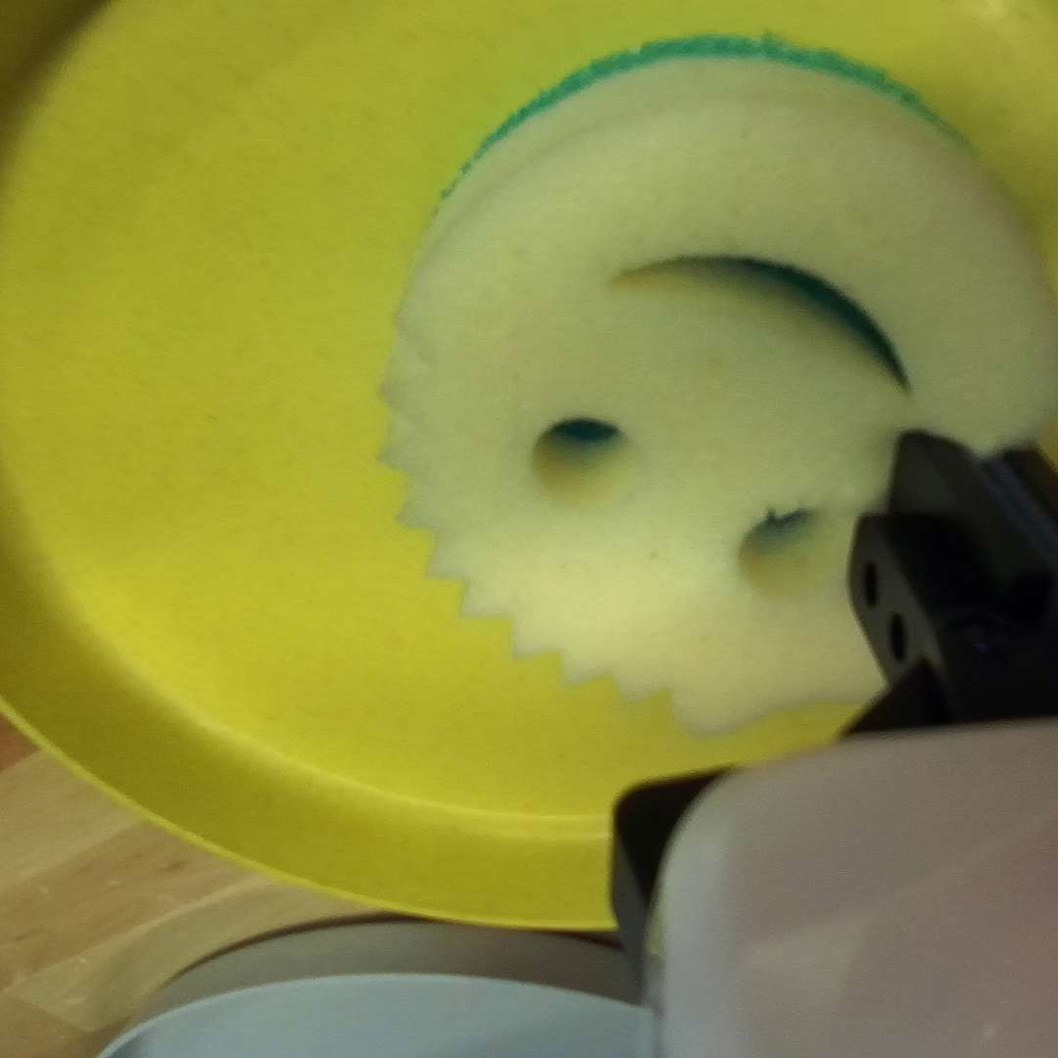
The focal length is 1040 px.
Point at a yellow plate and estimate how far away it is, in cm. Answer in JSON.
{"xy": [97, 451], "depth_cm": 20.1}
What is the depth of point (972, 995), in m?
0.06
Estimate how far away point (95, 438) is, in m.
0.20
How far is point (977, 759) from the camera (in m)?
0.08
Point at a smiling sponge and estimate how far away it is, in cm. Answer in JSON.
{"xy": [705, 352], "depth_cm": 14.4}
